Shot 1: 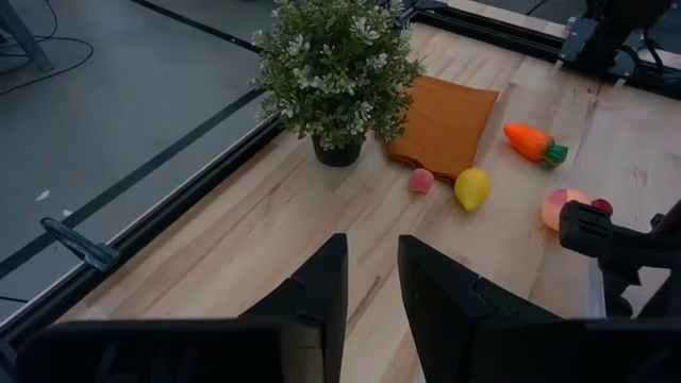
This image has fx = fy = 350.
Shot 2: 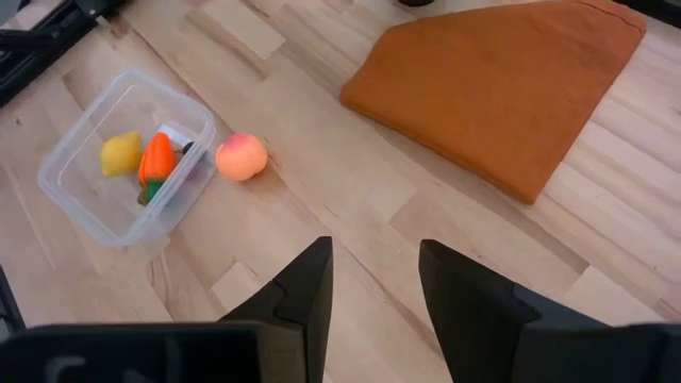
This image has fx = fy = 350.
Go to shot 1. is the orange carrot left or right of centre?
Right

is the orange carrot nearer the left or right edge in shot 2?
Left

